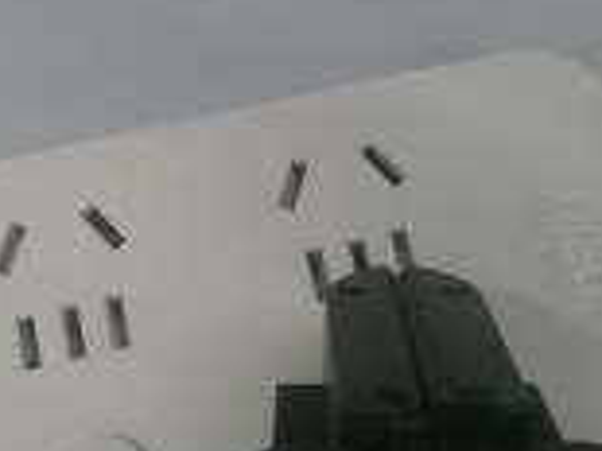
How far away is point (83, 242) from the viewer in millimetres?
122

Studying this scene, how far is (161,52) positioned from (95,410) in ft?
0.257

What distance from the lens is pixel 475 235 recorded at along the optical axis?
0.124 meters

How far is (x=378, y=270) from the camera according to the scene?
0.120 meters

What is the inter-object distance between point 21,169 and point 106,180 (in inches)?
0.51

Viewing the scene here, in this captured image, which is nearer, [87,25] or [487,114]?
[487,114]

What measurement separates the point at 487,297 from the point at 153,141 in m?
0.054

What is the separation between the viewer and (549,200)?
126 mm

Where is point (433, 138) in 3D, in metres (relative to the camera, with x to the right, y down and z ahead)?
(0.020, -0.013, 0.128)

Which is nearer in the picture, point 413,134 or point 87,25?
point 413,134

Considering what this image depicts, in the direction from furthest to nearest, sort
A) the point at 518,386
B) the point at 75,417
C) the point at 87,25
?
the point at 87,25, the point at 75,417, the point at 518,386

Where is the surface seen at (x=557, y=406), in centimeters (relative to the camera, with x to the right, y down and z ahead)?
(3.6, 2.5, 11.6)

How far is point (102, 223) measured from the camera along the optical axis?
0.123 m

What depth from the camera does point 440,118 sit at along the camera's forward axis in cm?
12.9

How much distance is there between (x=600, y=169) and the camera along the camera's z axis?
0.127 metres

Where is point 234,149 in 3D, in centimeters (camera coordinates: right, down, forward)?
(-1.0, -1.1, 12.7)

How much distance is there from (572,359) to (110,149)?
7.4 cm

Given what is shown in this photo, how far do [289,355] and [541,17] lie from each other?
0.308 feet

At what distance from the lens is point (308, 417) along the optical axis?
0.086 m

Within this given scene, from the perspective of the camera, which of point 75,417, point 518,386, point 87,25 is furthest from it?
point 87,25

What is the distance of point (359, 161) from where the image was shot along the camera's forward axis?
5.00 inches

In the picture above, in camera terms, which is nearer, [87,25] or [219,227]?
[219,227]
